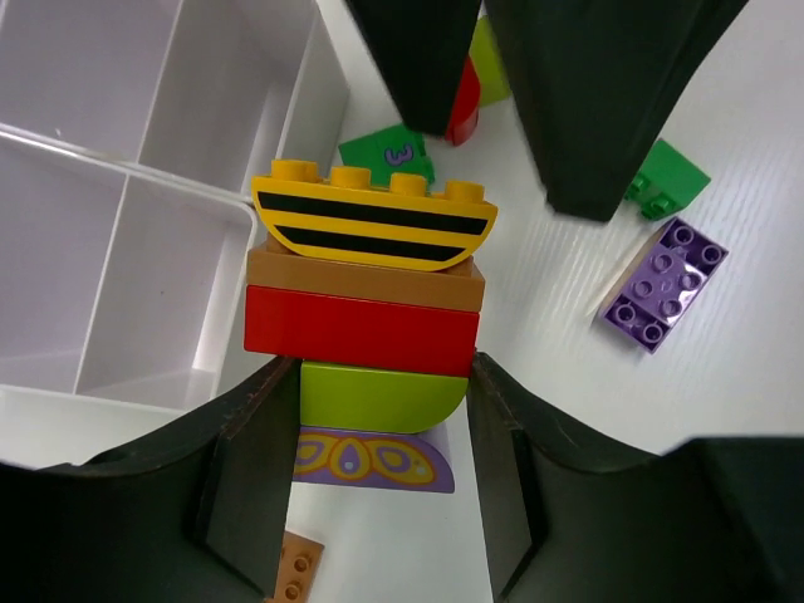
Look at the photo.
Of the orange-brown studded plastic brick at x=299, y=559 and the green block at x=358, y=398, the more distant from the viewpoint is the orange-brown studded plastic brick.
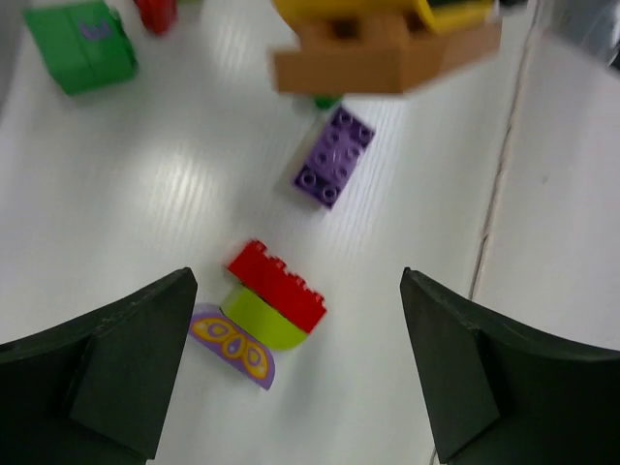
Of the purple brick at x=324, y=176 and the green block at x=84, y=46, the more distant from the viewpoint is the purple brick.
